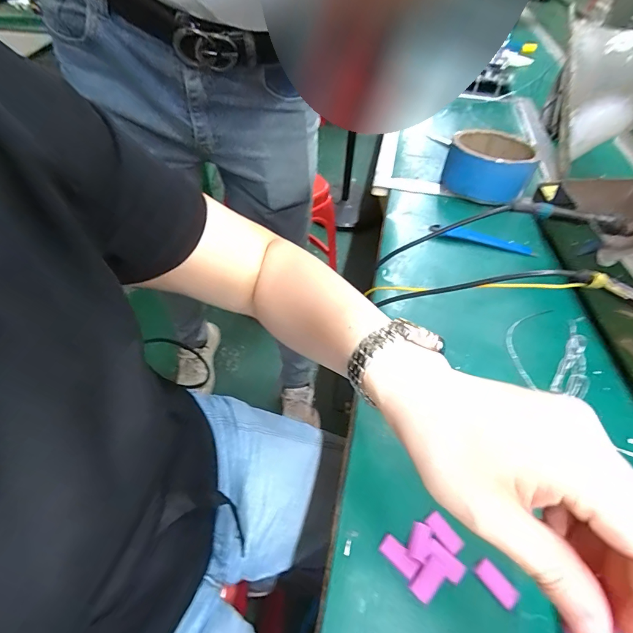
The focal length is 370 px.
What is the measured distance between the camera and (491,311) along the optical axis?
0.403 meters

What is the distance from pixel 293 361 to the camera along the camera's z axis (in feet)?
3.298

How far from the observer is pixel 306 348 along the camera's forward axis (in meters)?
0.291

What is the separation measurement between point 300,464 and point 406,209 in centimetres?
37.1

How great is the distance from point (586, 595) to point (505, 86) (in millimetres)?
1006

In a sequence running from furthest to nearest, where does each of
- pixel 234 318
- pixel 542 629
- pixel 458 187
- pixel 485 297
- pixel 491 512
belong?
1. pixel 234 318
2. pixel 458 187
3. pixel 485 297
4. pixel 542 629
5. pixel 491 512

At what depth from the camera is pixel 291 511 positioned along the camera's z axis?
0.439m

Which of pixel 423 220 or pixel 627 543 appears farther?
pixel 423 220

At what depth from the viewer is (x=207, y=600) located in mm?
366

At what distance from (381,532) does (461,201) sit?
45.0cm

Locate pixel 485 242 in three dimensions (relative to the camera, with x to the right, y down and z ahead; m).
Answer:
(0.211, -0.093, 0.459)

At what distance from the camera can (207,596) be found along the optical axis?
1.193ft

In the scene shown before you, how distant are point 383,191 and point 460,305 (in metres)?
0.238

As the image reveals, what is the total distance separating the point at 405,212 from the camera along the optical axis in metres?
0.508

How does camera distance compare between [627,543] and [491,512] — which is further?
[491,512]

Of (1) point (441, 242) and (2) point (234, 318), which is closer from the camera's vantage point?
(1) point (441, 242)

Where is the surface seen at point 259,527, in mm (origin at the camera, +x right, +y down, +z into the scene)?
(-66, 247, 430)

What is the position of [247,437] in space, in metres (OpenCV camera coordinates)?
(-0.088, 0.155, 0.471)

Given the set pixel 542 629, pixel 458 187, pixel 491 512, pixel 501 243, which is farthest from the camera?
pixel 458 187

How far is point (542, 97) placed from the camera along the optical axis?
0.871 metres

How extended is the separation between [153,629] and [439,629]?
0.230m

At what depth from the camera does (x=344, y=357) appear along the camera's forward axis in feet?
0.741

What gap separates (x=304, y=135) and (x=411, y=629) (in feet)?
1.892
